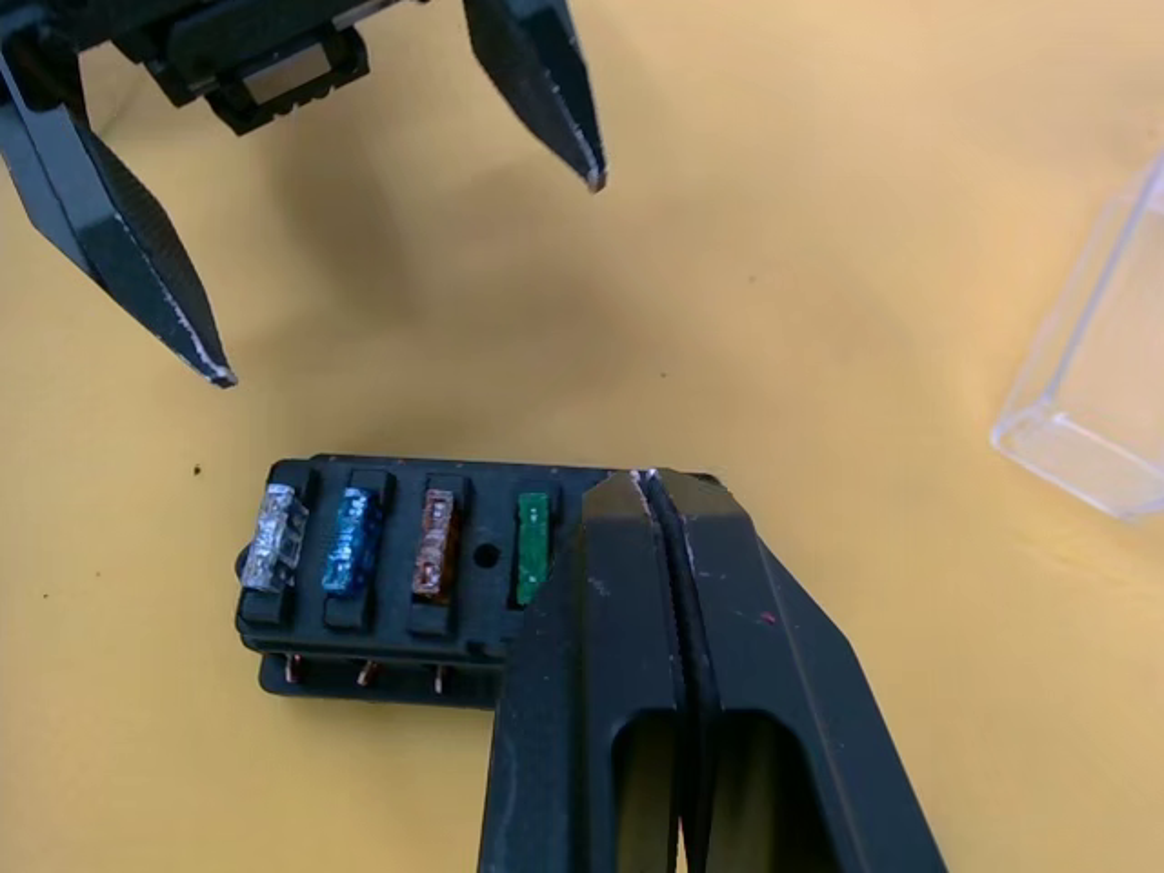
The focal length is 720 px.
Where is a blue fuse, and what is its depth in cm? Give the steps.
Pixel: (350, 568)
Endpoints: (343, 595), (367, 490)
Size in pixels = √((367 − 343)² + (595 − 490)²) = 108 px
Physical size ≈ 2.0 cm
Depth = focal length × physical size / size in pixels = 720 × 2.0 / 108 = 13.3 cm
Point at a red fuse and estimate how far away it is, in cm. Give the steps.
Pixel: (439, 526)
Endpoints: (430, 600), (444, 491)
Size in pixels = √((444 − 430)² + (600 − 491)²) = 110 px
Physical size ≈ 2.1 cm
Depth = focal length × physical size / size in pixels = 720 × 2.1 / 110 = 13.7 cm
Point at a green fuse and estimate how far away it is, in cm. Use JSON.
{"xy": [531, 504], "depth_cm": 13.9}
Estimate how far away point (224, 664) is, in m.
0.153
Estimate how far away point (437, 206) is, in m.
0.196
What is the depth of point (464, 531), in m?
0.140
